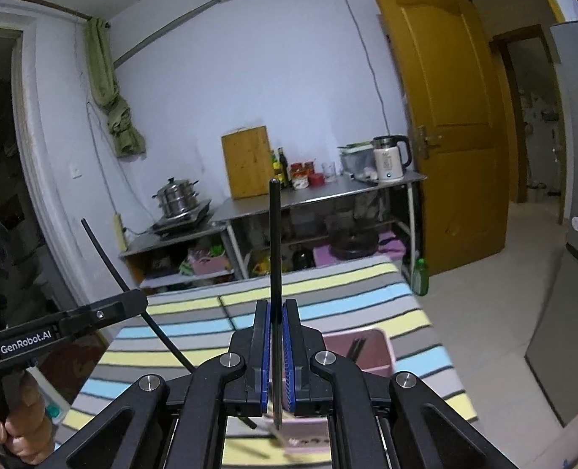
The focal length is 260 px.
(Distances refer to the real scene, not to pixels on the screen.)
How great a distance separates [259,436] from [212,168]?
65.67 inches

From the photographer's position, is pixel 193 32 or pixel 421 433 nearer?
pixel 421 433

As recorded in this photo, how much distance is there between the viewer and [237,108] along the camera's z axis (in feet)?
5.11

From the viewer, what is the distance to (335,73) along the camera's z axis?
147.0cm

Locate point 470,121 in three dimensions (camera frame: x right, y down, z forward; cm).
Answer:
(115.2, -71.4, 122.5)

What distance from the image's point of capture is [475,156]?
1305 mm

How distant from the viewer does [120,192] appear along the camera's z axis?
58.34 inches

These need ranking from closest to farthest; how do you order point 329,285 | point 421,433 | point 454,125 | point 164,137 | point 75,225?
point 421,433, point 329,285, point 75,225, point 454,125, point 164,137

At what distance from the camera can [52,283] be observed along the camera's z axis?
1.42 m

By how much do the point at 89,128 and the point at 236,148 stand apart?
40.19 inches

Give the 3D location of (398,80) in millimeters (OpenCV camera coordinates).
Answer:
(782, -1079, 1469)

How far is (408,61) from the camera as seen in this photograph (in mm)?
1112

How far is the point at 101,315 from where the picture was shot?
130 millimetres

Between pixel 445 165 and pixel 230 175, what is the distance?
1382mm

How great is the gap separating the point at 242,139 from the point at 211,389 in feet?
5.57

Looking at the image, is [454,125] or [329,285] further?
[454,125]

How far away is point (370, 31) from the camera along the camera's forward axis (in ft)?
4.38

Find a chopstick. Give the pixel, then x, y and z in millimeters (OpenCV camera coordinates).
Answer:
(275, 247), at (-6, 5, 110)
